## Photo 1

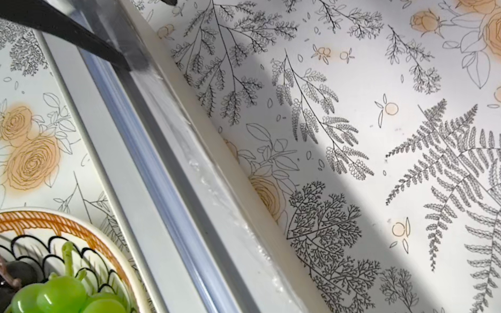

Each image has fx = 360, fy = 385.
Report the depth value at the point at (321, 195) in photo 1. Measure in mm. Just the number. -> 213
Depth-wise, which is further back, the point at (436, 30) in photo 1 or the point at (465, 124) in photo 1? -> point at (436, 30) in photo 1
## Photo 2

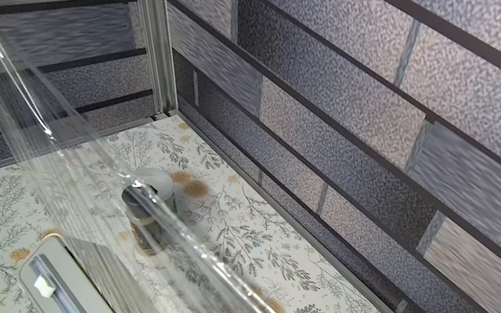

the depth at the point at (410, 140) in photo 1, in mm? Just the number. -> 204
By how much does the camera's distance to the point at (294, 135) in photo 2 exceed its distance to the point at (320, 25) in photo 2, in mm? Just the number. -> 121
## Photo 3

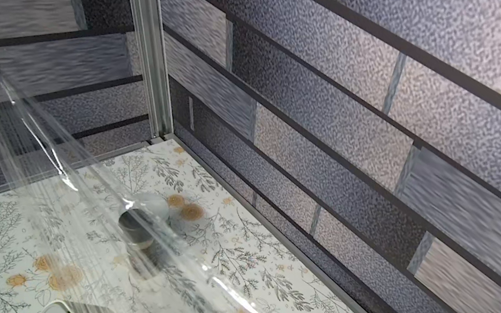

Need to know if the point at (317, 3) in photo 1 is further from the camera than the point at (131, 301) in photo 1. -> yes
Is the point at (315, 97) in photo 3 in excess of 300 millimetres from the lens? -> yes
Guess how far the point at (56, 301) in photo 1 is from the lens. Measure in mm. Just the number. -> 202
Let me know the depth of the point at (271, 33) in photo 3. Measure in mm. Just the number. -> 559
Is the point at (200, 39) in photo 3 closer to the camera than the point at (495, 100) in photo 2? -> no
